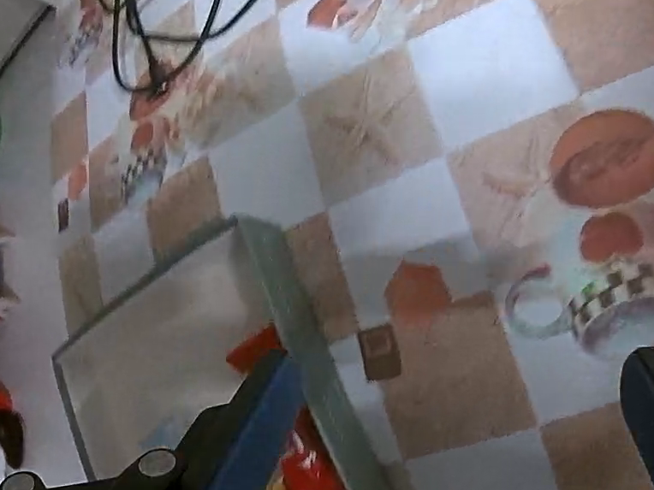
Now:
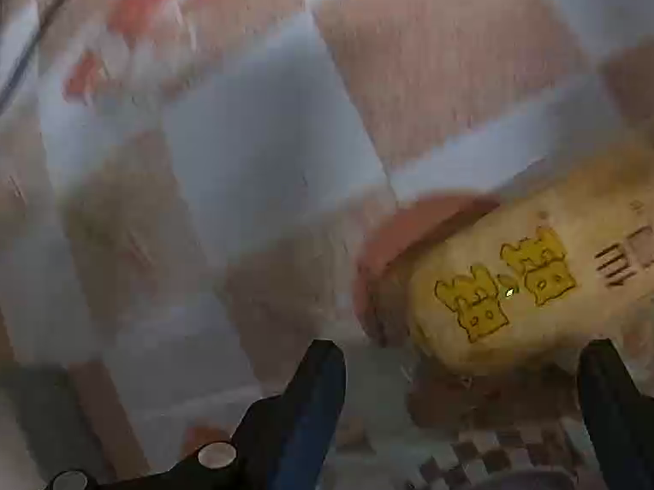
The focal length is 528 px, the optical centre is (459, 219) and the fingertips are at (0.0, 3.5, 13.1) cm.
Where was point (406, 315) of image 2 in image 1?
[586, 186]
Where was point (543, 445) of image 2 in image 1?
out of view
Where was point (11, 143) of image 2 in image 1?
[245, 55]
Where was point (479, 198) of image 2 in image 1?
[639, 116]
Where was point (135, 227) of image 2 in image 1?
[377, 120]
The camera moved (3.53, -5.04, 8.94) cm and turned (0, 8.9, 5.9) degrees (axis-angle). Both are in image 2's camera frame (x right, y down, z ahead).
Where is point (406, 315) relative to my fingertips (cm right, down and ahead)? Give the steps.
Match in image 1: (586, 186)
Lens distortion: small
Corrected for the turn = (586, 186) rotated by (0, -8.9, -5.9) degrees = (498, 178)
Disparity in y = 178 - 315 = -137 px
Pixels from centre = 178 - 219 = -41 px
Depth = (focal length × move down - pixels from centre × move ahead) / disparity = (528 × (-5.04) - (-41) × 8.94) / (-137) = (-2661.12 - (-366.54)) / (-137) = -2294.58 / (-137) = 16.7 cm
Right of the camera = (x - centre x) × depth / focal length = (406 - 459) × 16.7 / 528 = -1.7 cm
Down from the camera = (y - centre y) × depth / focal length = (315 - 219) × 16.7 / 528 = 3.0 cm
Offset = (right, down, depth) - fingertips = (-1.7, 3.0, 16.7) - (0.0, 3.5, 13.1) = (-1.7, -0.5, 3.6) cm
Would the fingertips close on that exact spot? no
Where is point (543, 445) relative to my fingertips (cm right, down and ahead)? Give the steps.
Match in image 1: out of view, so can't triangulate
Depth by eye ≈ 14.8 cm
Right of the camera ≈ 2.5 cm
Down from the camera ≈ 6.8 cm
Offset = (right, down, depth) - fingertips = (2.5, 6.8, 14.8) - (0.0, 3.5, 13.1) = (2.5, 3.3, 1.7) cm
Would the fingertips close on that exact spot? no
